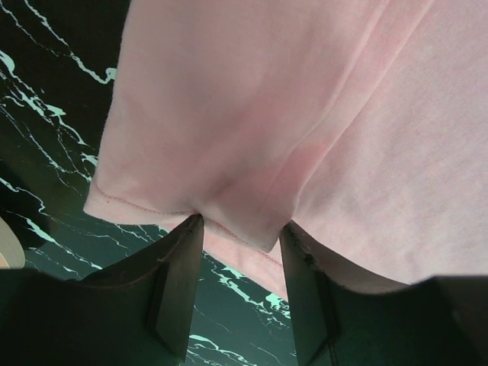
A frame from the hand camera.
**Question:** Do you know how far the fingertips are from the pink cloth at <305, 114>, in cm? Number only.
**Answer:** 6.3

